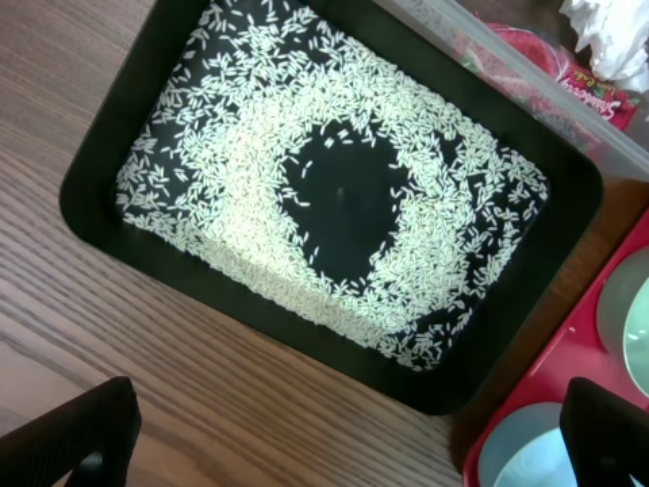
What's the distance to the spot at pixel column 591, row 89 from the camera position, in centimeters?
25.6
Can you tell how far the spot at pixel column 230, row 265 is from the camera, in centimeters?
28.7
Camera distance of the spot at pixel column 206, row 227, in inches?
11.1
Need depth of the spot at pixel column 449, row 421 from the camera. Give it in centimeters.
32.6
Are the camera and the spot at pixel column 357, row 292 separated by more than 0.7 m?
no
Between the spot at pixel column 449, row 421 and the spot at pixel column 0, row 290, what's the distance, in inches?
12.5
